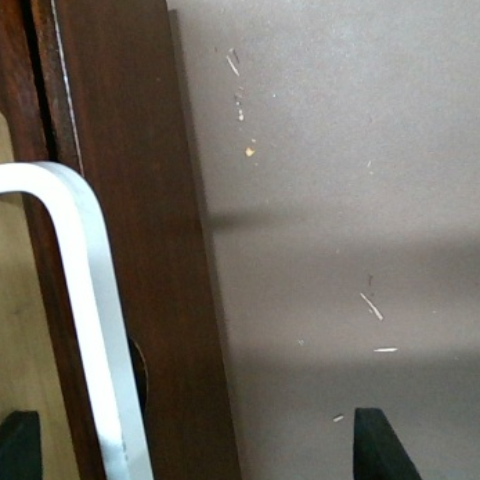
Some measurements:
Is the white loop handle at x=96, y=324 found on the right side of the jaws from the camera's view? Nope
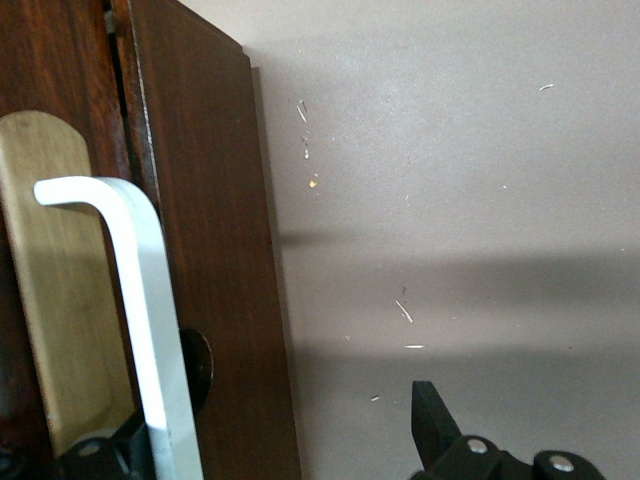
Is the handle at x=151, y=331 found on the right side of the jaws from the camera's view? Nope
